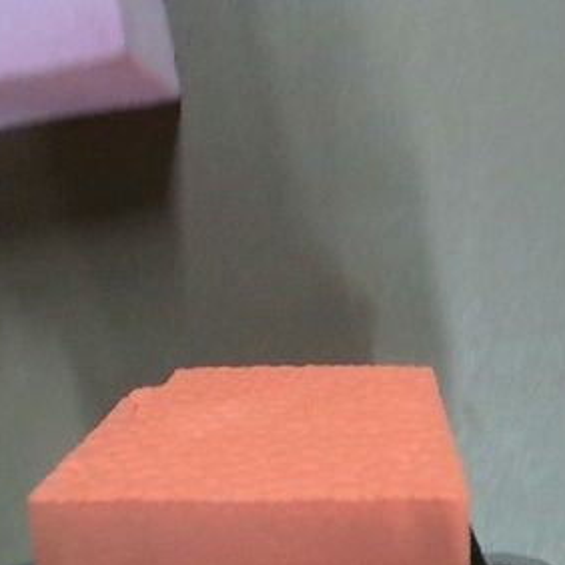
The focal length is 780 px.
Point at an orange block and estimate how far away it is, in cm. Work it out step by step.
Position in the image: (251, 537)
Edge pixels: (33, 534), (467, 534)
Apparent span = 467 - 33 = 434 px
True span ~ 5.6 cm
Depth = focal length * true span / apparent span = 780 * 5.6 / 434 = 10.1 cm
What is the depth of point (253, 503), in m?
0.10
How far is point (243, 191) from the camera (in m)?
0.20
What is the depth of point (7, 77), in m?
0.14
